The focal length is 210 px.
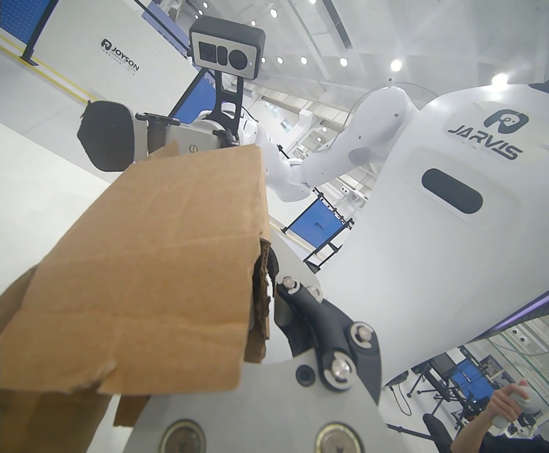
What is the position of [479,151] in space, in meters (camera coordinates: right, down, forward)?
(0.209, -0.076, 0.182)

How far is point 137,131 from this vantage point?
18.2 centimetres

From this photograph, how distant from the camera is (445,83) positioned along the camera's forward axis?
375.0 centimetres

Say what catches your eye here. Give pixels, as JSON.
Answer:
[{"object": "carton wall", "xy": [145, 275]}]

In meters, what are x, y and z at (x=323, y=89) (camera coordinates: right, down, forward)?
(1.796, -4.153, 5.915)

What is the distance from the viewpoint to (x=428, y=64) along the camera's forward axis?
3.683m

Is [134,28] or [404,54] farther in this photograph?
[404,54]

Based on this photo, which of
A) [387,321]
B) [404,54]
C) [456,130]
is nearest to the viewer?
[456,130]

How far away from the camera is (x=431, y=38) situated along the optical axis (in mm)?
3283

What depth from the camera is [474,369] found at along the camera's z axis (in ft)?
10.069

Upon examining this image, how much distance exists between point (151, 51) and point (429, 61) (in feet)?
16.026

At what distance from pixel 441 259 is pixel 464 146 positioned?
0.121m

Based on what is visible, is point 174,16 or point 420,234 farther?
point 174,16

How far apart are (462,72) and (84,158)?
5885 millimetres

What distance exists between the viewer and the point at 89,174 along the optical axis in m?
0.491

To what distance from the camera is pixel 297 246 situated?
4213mm

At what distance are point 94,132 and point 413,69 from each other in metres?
5.971

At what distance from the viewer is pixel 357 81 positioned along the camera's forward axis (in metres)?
5.018
